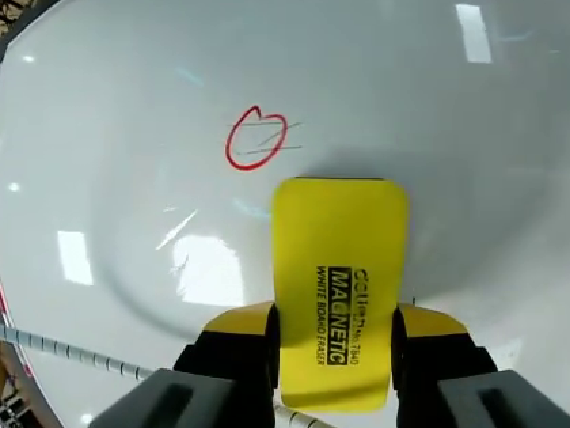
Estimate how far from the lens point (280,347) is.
4.0 in
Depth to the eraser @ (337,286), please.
3.8 in
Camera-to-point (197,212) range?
5.5 in
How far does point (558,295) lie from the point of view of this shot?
4.2 in
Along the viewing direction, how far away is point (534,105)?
3.9 in
